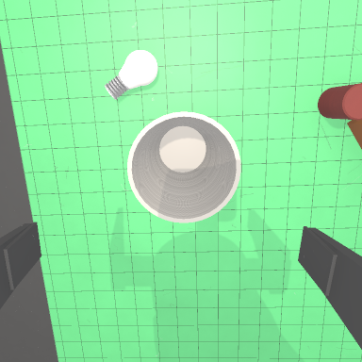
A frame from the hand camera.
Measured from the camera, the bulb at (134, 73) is 23.6 cm away.
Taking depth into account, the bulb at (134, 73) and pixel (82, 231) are 17.7 cm apart.
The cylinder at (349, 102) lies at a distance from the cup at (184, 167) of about 14.9 cm.
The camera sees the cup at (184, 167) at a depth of 28.1 cm.
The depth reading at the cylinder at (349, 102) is 22.7 cm.
